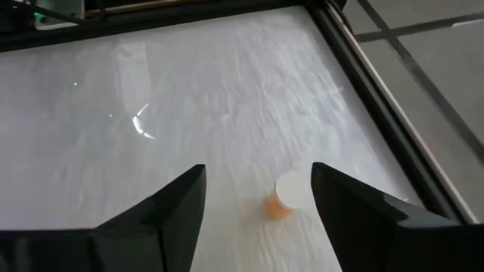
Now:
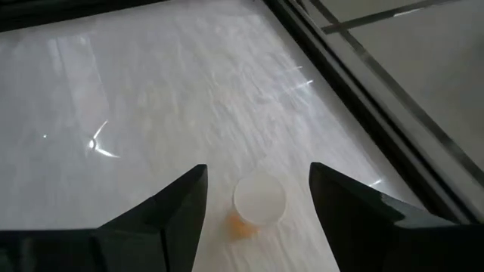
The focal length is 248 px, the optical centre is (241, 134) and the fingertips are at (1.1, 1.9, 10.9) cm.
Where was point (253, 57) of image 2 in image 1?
[299, 72]
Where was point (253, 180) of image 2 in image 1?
[291, 177]
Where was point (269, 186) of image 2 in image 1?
[302, 183]
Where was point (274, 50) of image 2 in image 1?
[318, 67]
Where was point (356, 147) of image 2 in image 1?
[380, 162]
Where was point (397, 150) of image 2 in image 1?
[412, 164]
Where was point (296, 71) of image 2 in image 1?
[335, 88]
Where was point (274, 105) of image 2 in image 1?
[312, 116]
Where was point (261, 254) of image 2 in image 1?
[287, 234]
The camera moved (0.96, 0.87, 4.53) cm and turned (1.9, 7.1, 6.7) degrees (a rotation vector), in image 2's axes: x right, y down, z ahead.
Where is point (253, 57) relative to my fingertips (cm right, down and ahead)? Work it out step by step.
In image 1: (299, 72)
Lens distortion: small
Without the rotation = (299, 72) rotated by (-1.9, -7.1, -6.7) degrees = (260, 77)
Shift in y = 77 - 57 = 20 px
Pixels from centre = 77 - 134 = -57 px
Depth = (focal length * move down - pixels from centre * move ahead) / shift = (248 * 0.87 - (-57) * 4.53) / 20 = (215.76 - (-258.21)) / 20 = 473.97 / 20 = 23.7 cm
Right of the camera = (x - centre x) * depth / focal length = (253 - 241) * 23.7 / 248 = 1.1 cm
Down from the camera = (y - centre y) * depth / focal length = (57 - 134) * 23.7 / 248 = -7.4 cm
Offset = (right, down, depth) - fingertips = (1.1, -7.4, 23.7) - (1.1, 1.9, 10.9) = (0.0, -9.3, 12.8) cm
Would the fingertips close on that exact spot? no
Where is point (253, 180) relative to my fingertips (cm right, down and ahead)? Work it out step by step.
In image 1: (291, 177)
Lens distortion: small, but the shift is too small to rely on once the turn is undone
Estimated depth: about 11.3 cm
Right of the camera = (x - centre x) * depth / focal length = (253 - 241) * 11.3 / 248 = 0.5 cm
Down from the camera = (y - centre y) * depth / focal length = (180 - 134) * 11.3 / 248 = 2.1 cm
Offset = (right, down, depth) - fingertips = (0.5, 2.1, 11.3) - (1.1, 1.9, 10.9) = (-0.6, 0.2, 0.4) cm
Would the fingertips close on that exact spot? yes
